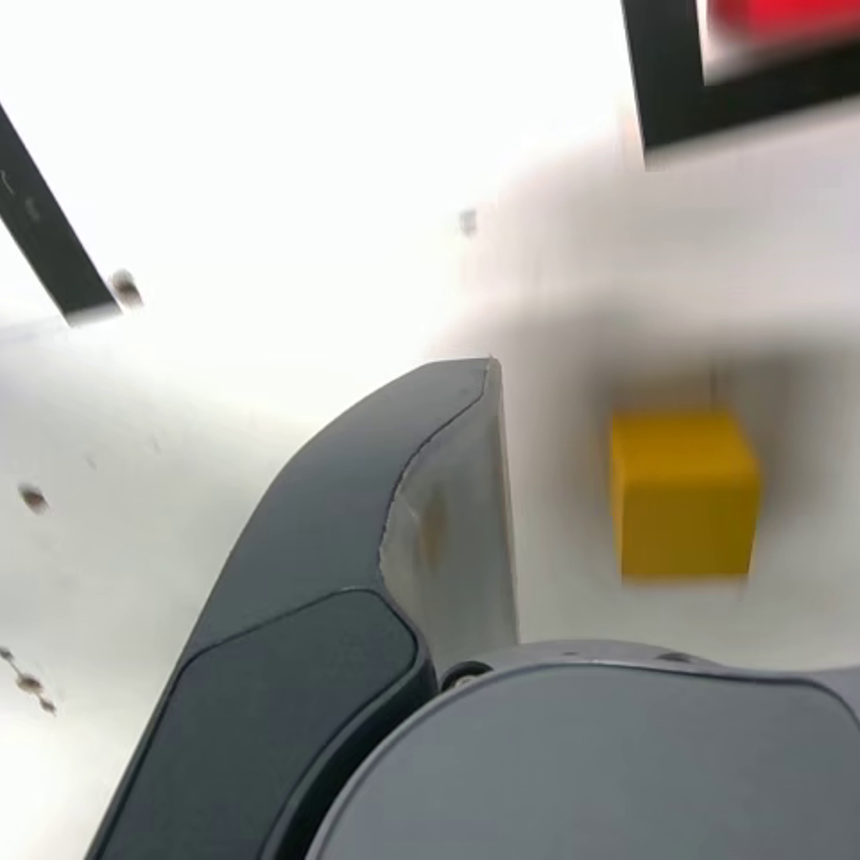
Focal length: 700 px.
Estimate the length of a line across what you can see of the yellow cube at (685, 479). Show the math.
True span ≈ 5.6 cm
Edge pixels: (685, 409), (685, 579)
Apparent span = 579 - 409 = 170 px
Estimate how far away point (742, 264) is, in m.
0.208
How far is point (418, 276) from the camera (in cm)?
21.4
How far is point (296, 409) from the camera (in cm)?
24.1
